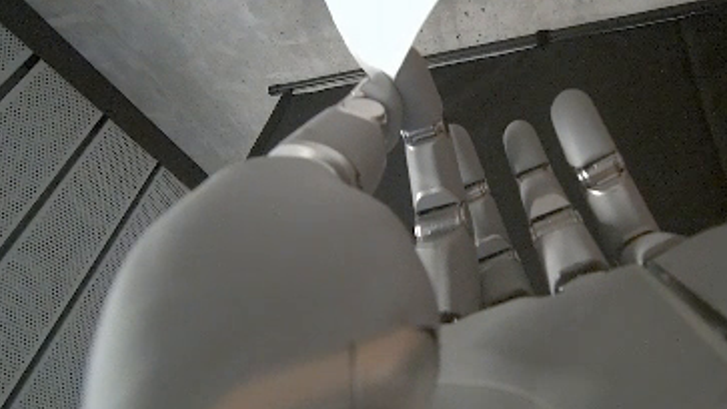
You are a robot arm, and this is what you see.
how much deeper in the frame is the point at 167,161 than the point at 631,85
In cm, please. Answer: 93.5 cm.
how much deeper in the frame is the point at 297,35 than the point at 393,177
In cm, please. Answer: 33.0 cm.
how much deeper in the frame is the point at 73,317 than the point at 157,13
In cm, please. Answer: 17.3 cm.
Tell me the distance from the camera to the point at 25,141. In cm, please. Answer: 123.7 cm.
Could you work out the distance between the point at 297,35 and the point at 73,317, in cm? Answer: 88.1 cm.
